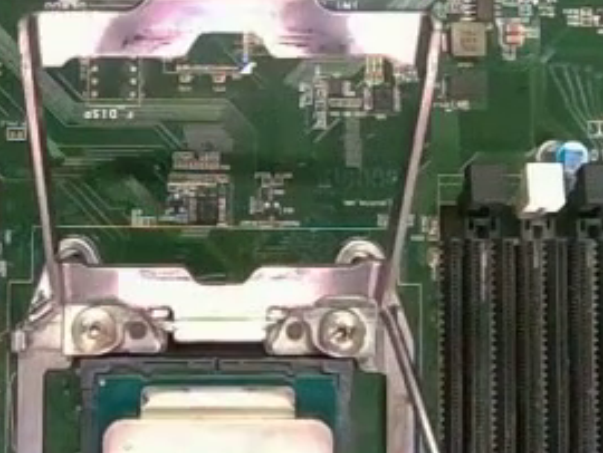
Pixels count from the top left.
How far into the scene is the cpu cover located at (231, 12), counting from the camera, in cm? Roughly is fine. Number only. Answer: 17
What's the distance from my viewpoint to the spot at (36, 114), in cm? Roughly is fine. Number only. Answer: 16
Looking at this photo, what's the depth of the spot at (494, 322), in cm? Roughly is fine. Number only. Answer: 18
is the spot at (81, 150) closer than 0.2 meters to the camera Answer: yes
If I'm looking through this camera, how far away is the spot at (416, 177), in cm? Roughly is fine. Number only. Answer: 18
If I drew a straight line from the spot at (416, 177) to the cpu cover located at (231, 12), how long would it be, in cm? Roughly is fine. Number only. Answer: 5
